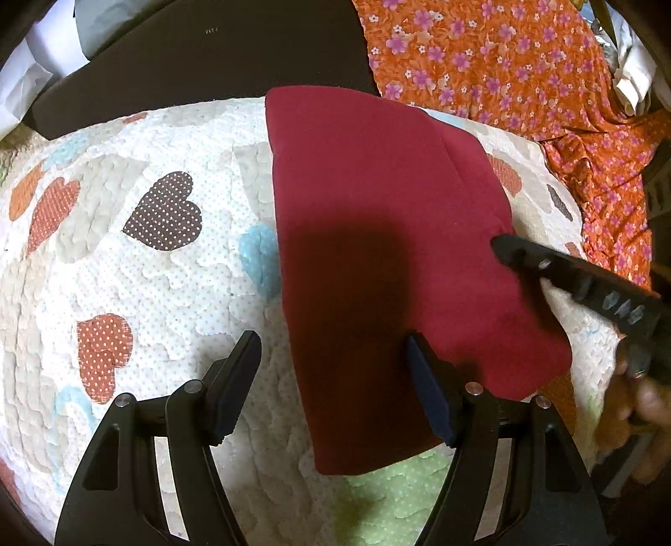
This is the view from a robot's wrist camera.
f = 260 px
Operator: How much is the distance from the point at column 293, row 408 to the maroon garment at column 378, row 235?
Robot: Roughly 10.5 cm in a straight line.
Operator: The point at column 515, row 322 — depth?
Robot: 13.2 cm, roughly.
Operator: Estimate the camera's range to the maroon garment at column 378, row 235.
Robot: Looks like 13.4 cm.
Operator: Can you tell if the point at column 315, row 184 is closer to the camera than the point at column 395, row 404? (Y/N)
Robot: N
Operator: the point at column 415, row 61 or the point at column 293, row 408 nearer to camera
Robot: The point at column 293, row 408, it seems.
Operator: What depth does the camera see the point at column 173, row 263 at?
Robot: Maybe 15.6 cm.
Operator: Judging from the image, how far is the point at column 539, row 309 from the point at column 315, row 184?
Robot: Roughly 17.2 cm in a straight line.
Operator: How far into the scene is the point at column 539, row 309, counting from the camera?
Robot: About 13.7 cm.
